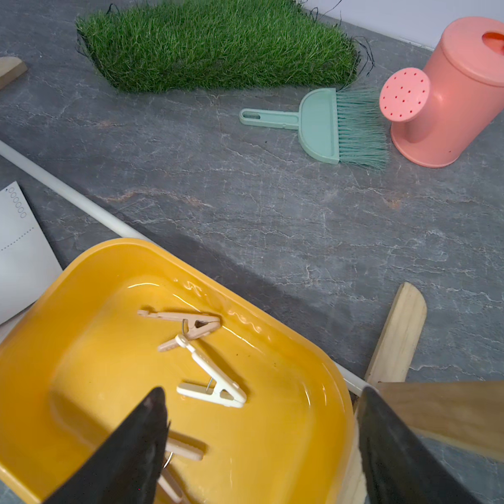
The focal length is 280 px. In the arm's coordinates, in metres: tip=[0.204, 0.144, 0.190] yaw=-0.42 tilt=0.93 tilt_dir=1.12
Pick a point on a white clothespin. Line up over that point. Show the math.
White clothespin: pixel (225, 394)
Spot straight below the gripper: (253, 401)
Error right in the picture ≈ -0.024 m
Error up in the picture ≈ 0.005 m
Picture right, in the arm's axes = (cos(yaw), sin(yaw)) = (cos(-0.42), sin(-0.42)) = (0.913, -0.408)
Picture up, in the arm's axes = (-sin(yaw), cos(yaw)) = (0.408, 0.913)
Move = error right · picture right + error up · picture up = -0.024 · (0.913, -0.408) + 0.005 · (0.408, 0.913) = (-0.020, 0.014) m
New position = tip + move = (0.204, 0.144) + (-0.020, 0.014) = (0.184, 0.158) m
Distance to move = √((-0.020)² + 0.014²) = 0.024 m
Lined up to begin with (within 0.02 m)? 0.024 ≥ 0.02, so no
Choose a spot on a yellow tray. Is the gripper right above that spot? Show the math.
Yellow tray: pixel (77, 364)
Spot straight below the gripper: (253, 401)
Error right in the picture ≈ -0.159 m
Error up in the picture ≈ 0.025 m
Picture right, in the arm's axes = (cos(yaw), sin(yaw)) = (cos(-0.42), sin(-0.42)) = (0.913, -0.408)
Picture up, in the arm's axes = (-sin(yaw), cos(yaw)) = (0.408, 0.913)
Move = error right · picture right + error up · picture up = -0.159 · (0.913, -0.408) + 0.025 · (0.408, 0.913) = (-0.135, 0.088) m
New position = tip + move = (0.204, 0.144) + (-0.135, 0.088) = (0.069, 0.232) m
Distance to move = √((-0.135)² + 0.088²) = 0.161 m
Lined up (within 0.02 m)? 0.161 ≥ 0.02, so no
